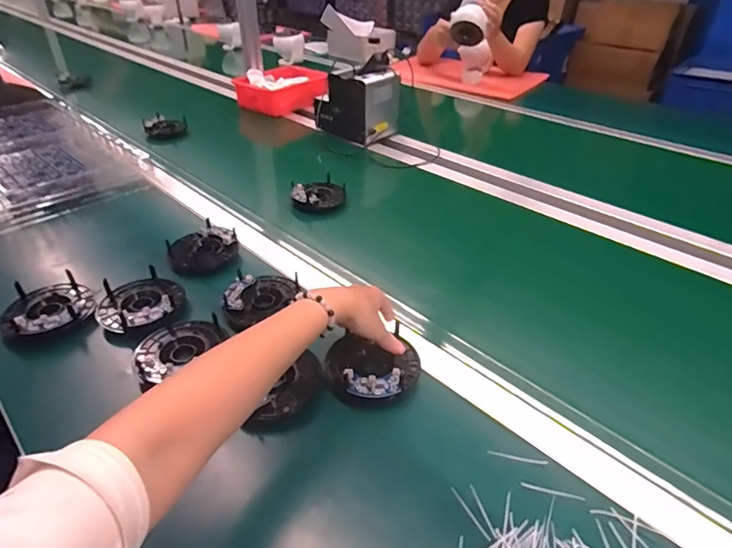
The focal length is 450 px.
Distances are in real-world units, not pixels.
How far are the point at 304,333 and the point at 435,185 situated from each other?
72.1 cm

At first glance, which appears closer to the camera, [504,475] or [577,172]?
[504,475]

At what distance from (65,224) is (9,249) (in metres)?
0.090

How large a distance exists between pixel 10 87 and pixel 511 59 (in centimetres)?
157.1

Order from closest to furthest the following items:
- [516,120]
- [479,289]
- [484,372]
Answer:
1. [484,372]
2. [479,289]
3. [516,120]

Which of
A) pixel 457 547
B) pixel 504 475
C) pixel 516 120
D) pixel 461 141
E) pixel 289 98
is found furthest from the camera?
pixel 516 120

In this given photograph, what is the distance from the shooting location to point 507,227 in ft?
3.412

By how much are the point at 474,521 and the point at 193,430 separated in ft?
0.803

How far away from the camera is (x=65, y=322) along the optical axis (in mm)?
542

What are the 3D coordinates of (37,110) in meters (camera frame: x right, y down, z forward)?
(-0.830, -0.413, 1.139)

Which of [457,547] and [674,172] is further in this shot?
[674,172]

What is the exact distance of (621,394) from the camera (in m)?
0.972

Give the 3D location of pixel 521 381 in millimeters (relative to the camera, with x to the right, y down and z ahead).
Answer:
(170, 118, 495)

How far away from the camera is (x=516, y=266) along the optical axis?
1057 mm

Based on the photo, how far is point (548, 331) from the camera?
1050mm

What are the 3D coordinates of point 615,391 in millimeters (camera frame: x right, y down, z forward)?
(541, 254, 979)

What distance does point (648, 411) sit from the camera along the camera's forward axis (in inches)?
36.92

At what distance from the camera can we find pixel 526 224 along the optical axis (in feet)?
3.373

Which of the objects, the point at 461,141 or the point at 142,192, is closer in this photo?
the point at 142,192

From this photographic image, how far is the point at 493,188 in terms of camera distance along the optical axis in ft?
3.346

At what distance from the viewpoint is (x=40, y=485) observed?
22.2cm

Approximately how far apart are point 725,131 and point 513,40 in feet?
4.162

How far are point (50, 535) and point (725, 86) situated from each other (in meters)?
2.814
